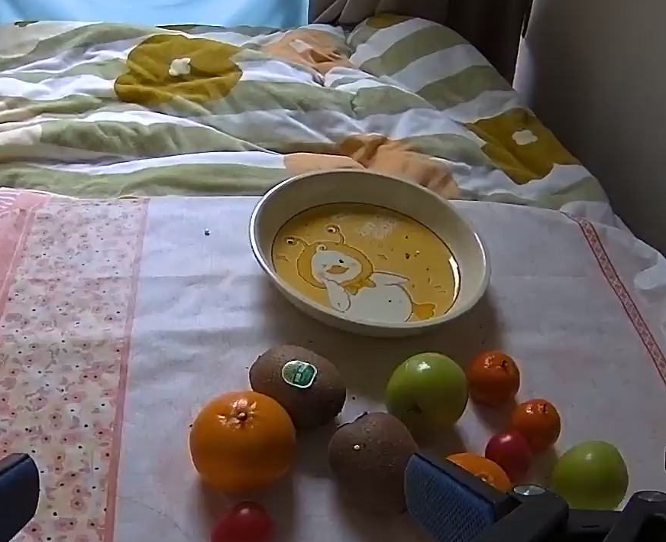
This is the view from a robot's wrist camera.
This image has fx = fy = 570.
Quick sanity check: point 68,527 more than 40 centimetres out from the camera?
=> no
